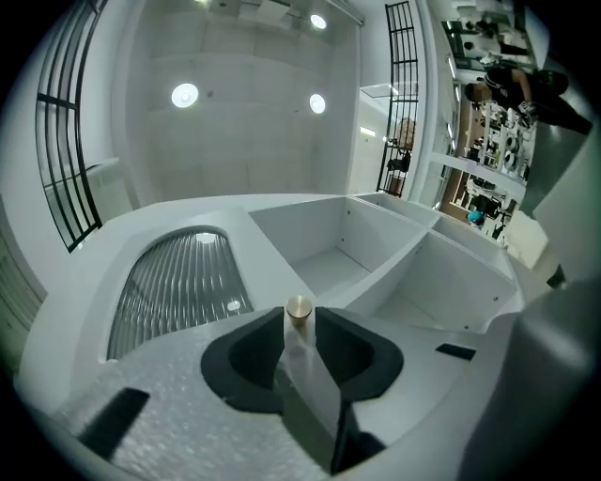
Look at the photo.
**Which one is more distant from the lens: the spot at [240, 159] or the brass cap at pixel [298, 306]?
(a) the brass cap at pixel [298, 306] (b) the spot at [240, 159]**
(b) the spot at [240, 159]

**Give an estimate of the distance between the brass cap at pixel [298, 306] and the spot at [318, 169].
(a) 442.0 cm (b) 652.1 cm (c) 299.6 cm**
(a) 442.0 cm

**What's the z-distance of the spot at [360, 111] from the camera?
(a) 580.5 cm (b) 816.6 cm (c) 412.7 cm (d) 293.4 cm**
(d) 293.4 cm

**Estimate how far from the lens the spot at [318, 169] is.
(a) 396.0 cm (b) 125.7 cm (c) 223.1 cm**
(a) 396.0 cm

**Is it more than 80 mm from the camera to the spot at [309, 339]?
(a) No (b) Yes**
(b) Yes

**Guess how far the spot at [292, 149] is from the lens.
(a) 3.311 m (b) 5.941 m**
(a) 3.311 m

